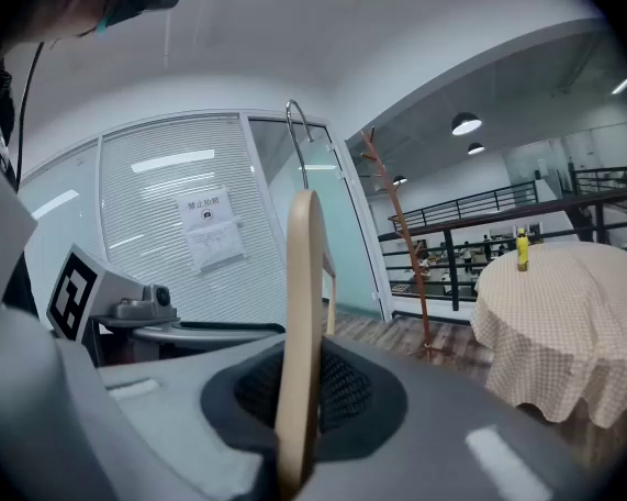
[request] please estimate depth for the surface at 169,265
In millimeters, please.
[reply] 812 mm
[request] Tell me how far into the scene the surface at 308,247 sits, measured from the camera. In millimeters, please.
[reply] 86 mm
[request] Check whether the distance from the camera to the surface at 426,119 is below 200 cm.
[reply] nope
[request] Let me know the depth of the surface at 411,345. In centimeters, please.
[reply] 134.9 cm
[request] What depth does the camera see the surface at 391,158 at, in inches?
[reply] 233.9 in
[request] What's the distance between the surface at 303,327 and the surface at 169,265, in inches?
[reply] 44.9 in
